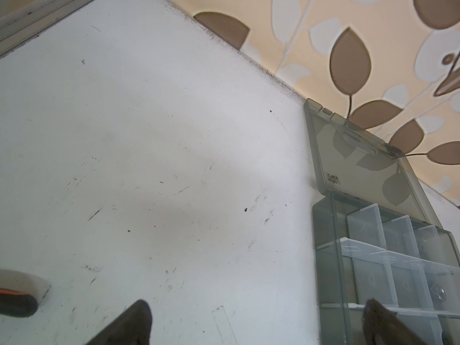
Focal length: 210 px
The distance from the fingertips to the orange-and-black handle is 17.2 centimeters.
